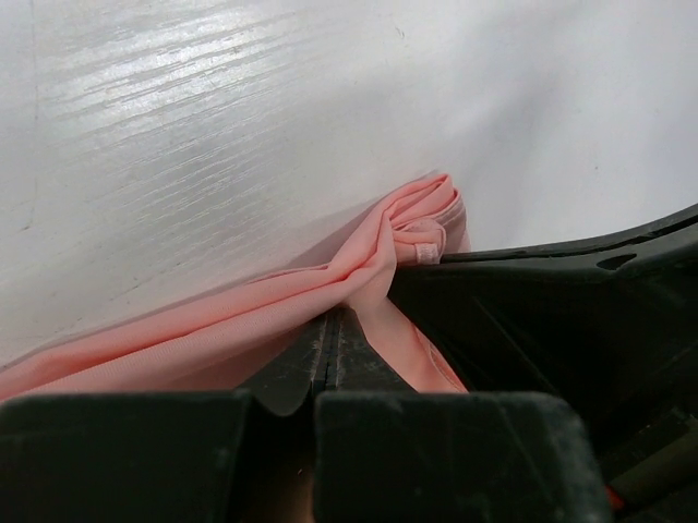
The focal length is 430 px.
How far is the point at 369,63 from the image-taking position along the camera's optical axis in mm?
142

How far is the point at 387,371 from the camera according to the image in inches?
3.49

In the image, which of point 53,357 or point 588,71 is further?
point 588,71

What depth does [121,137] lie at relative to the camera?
0.102 meters

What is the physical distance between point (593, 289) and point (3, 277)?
0.140 metres

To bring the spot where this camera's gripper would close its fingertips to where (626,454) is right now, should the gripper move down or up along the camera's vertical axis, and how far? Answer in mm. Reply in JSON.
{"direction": "down", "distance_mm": 28}

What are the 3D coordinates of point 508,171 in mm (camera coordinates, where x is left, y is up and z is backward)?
(-75, 46, -204)

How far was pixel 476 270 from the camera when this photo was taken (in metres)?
0.132

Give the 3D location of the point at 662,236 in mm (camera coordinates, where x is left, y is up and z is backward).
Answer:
(-77, 8, -104)

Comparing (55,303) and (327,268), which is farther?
(327,268)

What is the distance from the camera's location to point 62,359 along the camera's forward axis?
0.102 metres

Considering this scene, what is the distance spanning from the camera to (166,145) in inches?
4.27

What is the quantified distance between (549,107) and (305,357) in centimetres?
19.1

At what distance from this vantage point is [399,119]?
155mm

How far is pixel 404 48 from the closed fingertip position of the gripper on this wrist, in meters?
0.097

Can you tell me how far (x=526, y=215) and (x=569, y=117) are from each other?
0.202ft

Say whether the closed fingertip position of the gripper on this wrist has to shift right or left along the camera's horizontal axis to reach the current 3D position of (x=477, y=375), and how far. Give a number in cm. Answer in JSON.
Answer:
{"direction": "right", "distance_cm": 4.7}

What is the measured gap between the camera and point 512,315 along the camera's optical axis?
0.415 feet

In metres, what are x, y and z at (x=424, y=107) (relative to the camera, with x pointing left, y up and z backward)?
(-0.028, 0.061, -0.162)

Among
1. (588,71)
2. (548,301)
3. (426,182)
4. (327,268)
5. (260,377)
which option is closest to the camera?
(260,377)

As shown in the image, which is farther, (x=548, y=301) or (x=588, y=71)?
(x=588, y=71)

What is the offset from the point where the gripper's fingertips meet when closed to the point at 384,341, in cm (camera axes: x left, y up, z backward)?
(-1.8, -1.2, -1.5)

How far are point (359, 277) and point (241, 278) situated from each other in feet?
0.120

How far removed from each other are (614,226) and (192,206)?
29.1 centimetres

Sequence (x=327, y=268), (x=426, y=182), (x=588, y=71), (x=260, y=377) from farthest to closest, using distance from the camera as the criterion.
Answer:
(x=588, y=71)
(x=426, y=182)
(x=327, y=268)
(x=260, y=377)

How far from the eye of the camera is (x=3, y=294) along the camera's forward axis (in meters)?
0.094

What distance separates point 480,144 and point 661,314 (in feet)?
0.364
